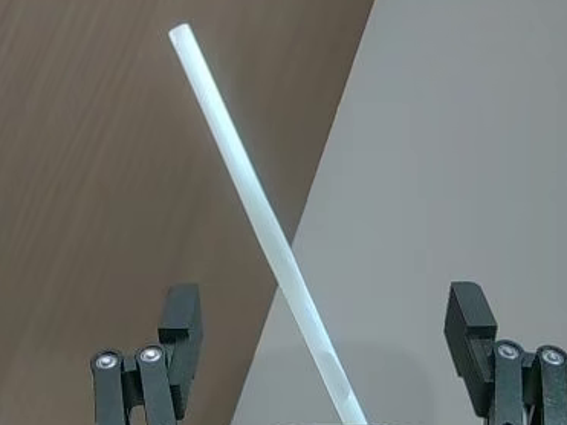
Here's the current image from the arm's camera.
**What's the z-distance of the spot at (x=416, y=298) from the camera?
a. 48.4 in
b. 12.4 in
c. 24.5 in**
c

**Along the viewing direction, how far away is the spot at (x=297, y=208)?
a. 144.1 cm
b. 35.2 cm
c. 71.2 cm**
c

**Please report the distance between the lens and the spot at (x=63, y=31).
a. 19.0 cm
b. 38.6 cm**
b

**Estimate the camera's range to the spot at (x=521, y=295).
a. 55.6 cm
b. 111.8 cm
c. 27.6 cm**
a

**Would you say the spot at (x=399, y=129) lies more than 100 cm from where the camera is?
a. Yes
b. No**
b

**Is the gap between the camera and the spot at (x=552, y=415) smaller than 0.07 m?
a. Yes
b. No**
b

